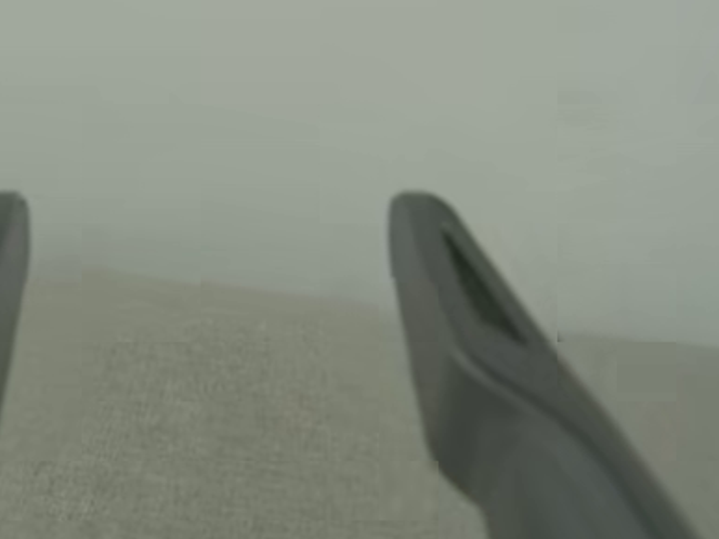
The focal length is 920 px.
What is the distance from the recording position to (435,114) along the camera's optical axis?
23.38 inches

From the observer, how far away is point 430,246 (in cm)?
10.3

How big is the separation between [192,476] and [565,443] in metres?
0.26

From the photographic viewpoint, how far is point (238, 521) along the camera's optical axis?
0.31 metres

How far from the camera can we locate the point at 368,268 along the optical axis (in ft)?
2.11

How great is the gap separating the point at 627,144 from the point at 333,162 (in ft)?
0.60

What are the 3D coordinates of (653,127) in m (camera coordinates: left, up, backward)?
(-0.180, 0.091, -0.598)

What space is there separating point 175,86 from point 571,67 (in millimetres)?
250

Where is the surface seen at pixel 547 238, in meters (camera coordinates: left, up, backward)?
(-0.121, 0.023, -0.634)

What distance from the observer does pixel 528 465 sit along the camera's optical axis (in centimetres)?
8.2

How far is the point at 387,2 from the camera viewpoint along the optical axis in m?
0.56

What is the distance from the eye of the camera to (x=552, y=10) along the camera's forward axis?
0.56m

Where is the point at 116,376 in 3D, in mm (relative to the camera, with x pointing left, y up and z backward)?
(102, -45, -375)

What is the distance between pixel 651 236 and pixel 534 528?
58.2 cm

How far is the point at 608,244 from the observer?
0.64 m

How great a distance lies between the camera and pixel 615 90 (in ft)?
1.92
